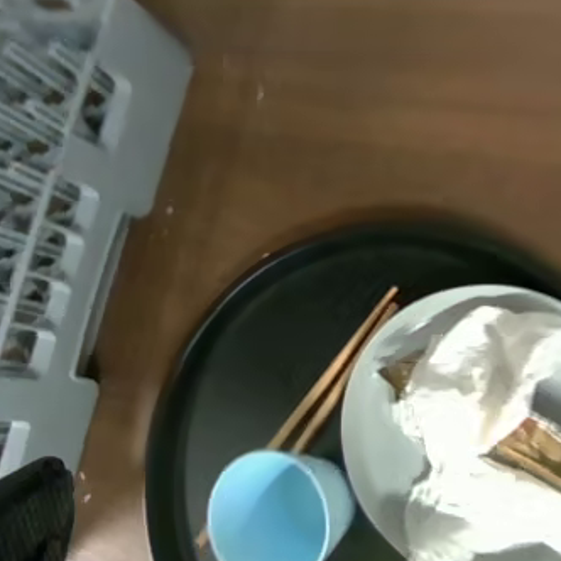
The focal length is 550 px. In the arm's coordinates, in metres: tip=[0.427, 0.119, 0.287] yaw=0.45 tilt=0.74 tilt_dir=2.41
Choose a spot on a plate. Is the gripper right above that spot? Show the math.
Plate: at (377, 441)
Spot straight below the gripper: (473, 444)
Gap right in the picture ≈ -0.068 m
Gap up in the picture ≈ 0.000 m
Picture right, in the arm's axes = (cos(yaw), sin(yaw)) = (cos(0.45), sin(0.45)) = (0.900, 0.435)
Picture up, in the arm's axes = (-sin(yaw), cos(yaw)) = (-0.435, 0.900)
Move = gap right · picture right + gap up · picture up = -0.068 · (0.900, 0.435) + 0.000 · (-0.435, 0.900) = (-0.061, -0.030) m
Goal = tip + move = (0.427, 0.119) + (-0.061, -0.030) = (0.366, 0.089) m
Distance to move = √((-0.061)² + (-0.030)²) = 0.068 m
Lined up (within 0.02 m)? 0.068 ≥ 0.02, so no
